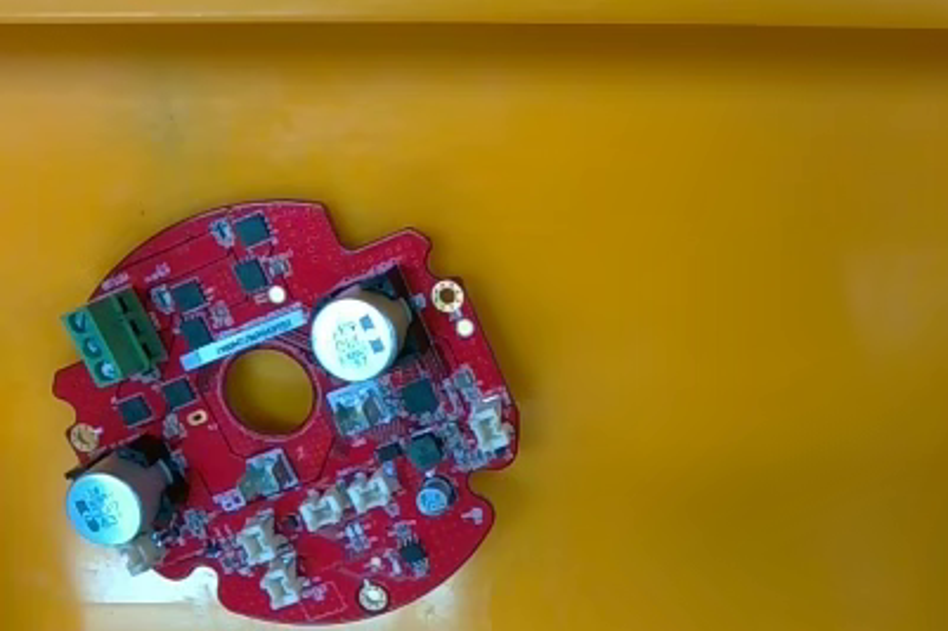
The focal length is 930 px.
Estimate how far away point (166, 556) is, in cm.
20.0
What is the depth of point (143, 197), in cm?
17.8
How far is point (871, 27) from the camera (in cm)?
10.4
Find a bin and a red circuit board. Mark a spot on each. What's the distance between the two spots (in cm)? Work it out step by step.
Bin: at (781, 131), depth ≈ 17.2 cm
Red circuit board: at (447, 384), depth ≈ 18.5 cm
Difference across the image ≈ 7.8 cm
Depth difference = 18.5 - 17.2 = 1.3 cm
Straight-line distance = √(difference across the image² + depth difference²) = √(7.8² + 1.3²) = 7.9 cm
